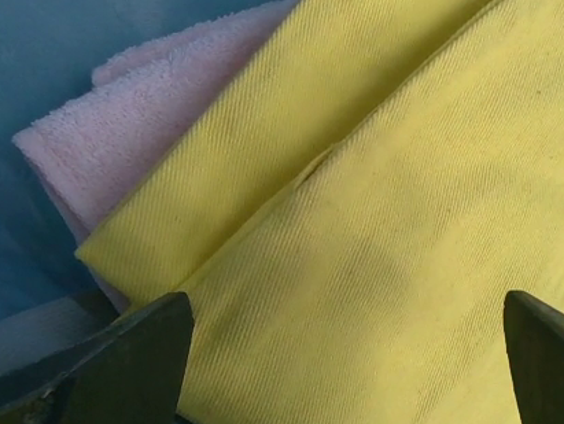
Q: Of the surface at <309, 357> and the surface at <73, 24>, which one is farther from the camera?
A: The surface at <73, 24>
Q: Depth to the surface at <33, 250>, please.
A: 21.2 centimeters
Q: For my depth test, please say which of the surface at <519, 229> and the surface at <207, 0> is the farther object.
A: The surface at <207, 0>
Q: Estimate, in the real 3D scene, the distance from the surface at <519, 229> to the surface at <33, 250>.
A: 18.2 centimeters
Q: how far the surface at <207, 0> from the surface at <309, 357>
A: 14.8 centimeters
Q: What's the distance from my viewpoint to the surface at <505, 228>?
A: 19.0 centimeters
